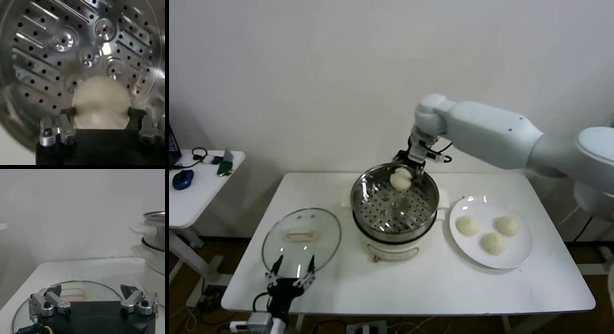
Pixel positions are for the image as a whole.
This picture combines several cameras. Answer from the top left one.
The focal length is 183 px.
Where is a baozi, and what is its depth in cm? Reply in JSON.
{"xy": [101, 101], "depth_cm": 22.9}
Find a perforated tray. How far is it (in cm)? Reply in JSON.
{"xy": [86, 54], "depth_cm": 29.8}
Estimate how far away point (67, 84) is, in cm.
30.0
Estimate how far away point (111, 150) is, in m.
0.136
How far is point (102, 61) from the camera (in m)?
0.308
